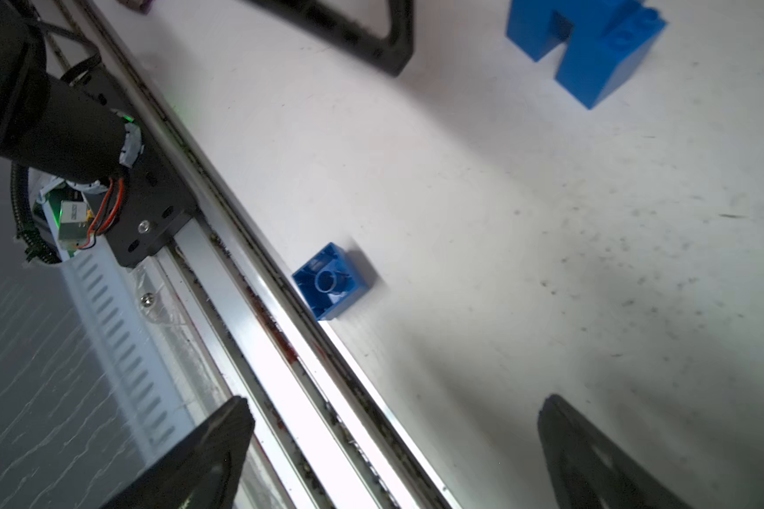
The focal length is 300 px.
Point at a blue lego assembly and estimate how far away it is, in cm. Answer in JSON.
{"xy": [331, 284], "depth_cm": 18.4}
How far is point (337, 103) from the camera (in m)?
0.230
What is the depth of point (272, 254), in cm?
21.7
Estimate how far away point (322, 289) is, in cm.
17.7
